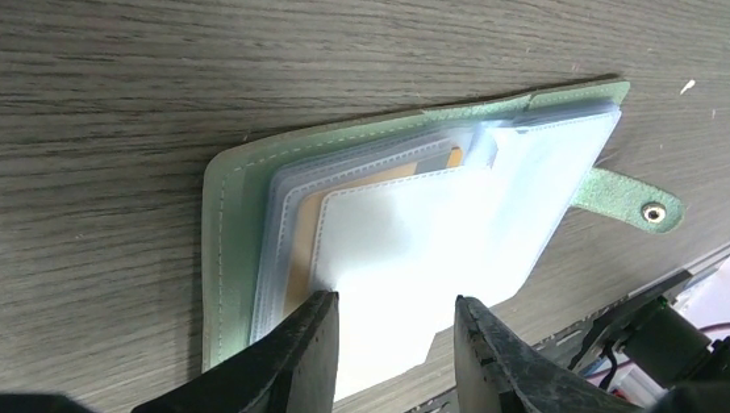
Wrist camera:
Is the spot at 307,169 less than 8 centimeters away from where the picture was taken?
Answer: no
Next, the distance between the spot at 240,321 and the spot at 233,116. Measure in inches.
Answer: 2.3 inches
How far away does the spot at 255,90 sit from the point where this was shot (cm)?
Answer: 11.1 centimeters
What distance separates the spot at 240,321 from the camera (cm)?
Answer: 14.5 centimeters
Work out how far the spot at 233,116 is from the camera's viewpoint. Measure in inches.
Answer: 4.4 inches
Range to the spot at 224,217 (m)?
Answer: 0.121 meters
